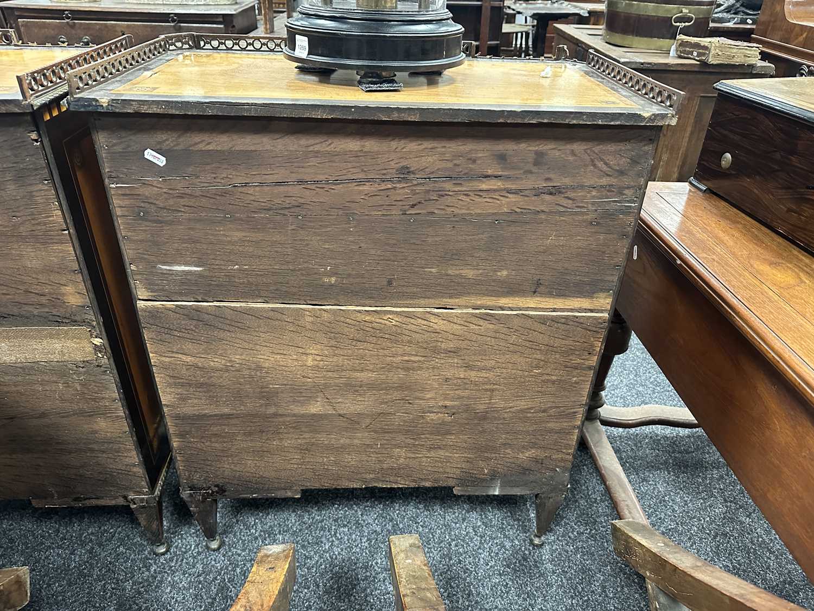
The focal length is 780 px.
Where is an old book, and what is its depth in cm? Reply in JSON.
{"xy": [717, 50], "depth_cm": 213.0}
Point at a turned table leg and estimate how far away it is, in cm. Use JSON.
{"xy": [606, 359], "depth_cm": 178.7}
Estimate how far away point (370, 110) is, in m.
1.099
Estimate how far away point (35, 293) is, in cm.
125.9
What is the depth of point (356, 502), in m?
1.727
